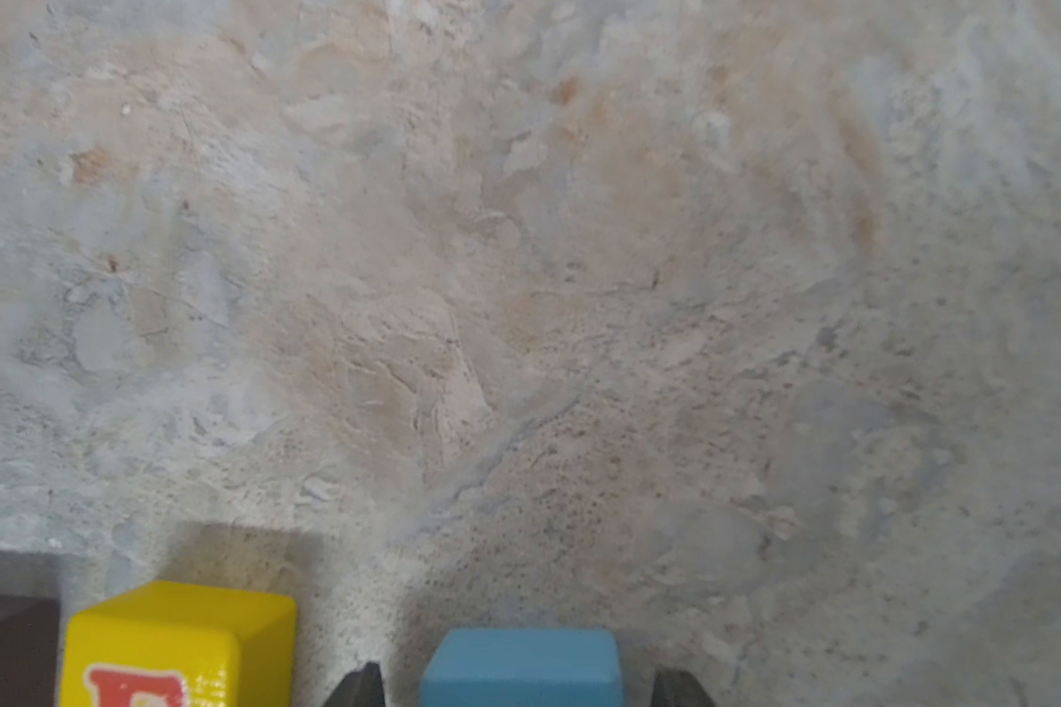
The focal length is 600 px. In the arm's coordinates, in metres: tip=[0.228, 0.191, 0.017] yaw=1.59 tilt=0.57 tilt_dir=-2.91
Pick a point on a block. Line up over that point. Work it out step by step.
Block: pixel (521, 689)
Where the gripper would land: (521, 698)
Error right in the picture ≈ 0.001 m
Error up in the picture ≈ 0.006 m
Picture right, in the arm's axes = (cos(yaw), sin(yaw)) = (cos(1.59), sin(1.59)) = (-0.019, 1.000)
Picture up, in the arm's axes = (-sin(yaw), cos(yaw)) = (-1.000, -0.019)
Move = error right · picture right + error up · picture up = 0.001 · (-0.019, 1.000) + 0.006 · (-1.000, -0.019) = (-0.006, 0.001) m
New position = tip + move = (0.228, 0.191) + (-0.006, 0.001) = (0.222, 0.192) m
Distance to move = √((-0.006)² + 0.001²) = 0.006 m
Lined up to begin with (within 0.02 m)? 0.006 < 0.02, so yes
